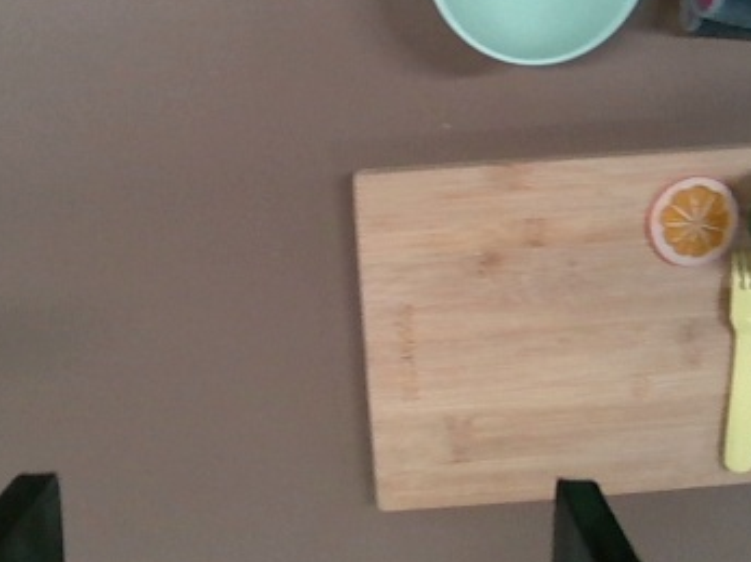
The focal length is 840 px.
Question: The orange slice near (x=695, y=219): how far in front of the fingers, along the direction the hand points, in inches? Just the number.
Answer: 14.2

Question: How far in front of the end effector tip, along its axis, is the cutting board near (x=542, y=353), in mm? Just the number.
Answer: 375

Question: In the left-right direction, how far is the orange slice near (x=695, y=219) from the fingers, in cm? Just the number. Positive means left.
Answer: -21.7

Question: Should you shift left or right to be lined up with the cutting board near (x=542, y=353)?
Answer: right

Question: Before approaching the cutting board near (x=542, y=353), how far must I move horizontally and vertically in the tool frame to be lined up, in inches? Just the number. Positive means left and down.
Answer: [-5.0, 3.4]

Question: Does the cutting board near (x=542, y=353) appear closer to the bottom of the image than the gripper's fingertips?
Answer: no

